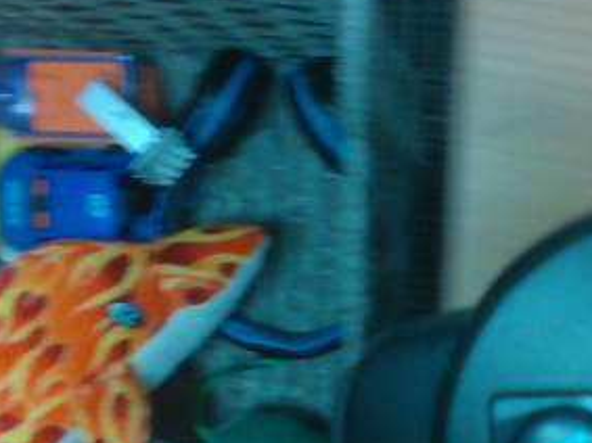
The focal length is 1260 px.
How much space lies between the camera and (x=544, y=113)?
25.7 centimetres

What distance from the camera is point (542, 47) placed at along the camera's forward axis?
25.7cm

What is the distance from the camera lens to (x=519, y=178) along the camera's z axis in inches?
10.22

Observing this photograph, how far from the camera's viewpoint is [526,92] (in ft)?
0.847

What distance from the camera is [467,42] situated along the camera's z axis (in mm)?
260
